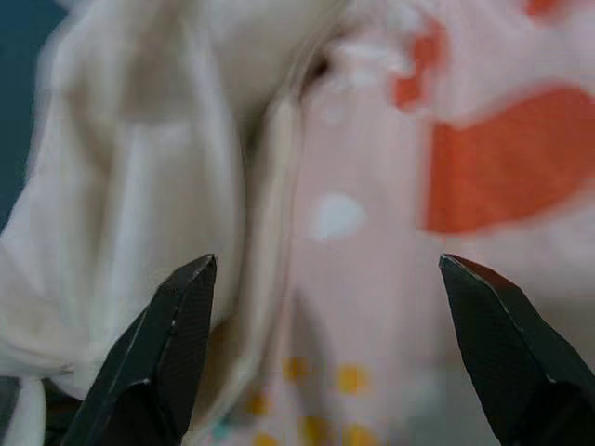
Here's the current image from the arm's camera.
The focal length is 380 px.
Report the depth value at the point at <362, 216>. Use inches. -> 6.4 in
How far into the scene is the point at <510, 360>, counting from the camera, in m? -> 0.076 m
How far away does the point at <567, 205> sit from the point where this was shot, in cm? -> 11.8 cm
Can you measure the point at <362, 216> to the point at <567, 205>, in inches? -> 2.9 in
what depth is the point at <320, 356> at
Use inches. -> 6.0 in
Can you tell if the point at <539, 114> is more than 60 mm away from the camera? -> Yes
